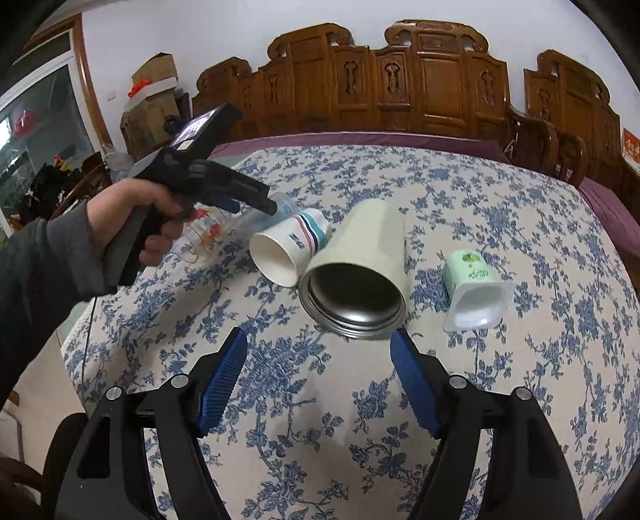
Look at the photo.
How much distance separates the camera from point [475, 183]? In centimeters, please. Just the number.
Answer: 39.4
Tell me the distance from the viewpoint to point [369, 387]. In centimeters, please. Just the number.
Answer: 18.9
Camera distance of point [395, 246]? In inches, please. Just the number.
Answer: 8.0
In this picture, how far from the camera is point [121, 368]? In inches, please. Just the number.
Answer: 9.1
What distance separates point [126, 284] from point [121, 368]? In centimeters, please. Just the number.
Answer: 15.4
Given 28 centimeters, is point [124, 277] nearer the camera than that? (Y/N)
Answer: Y
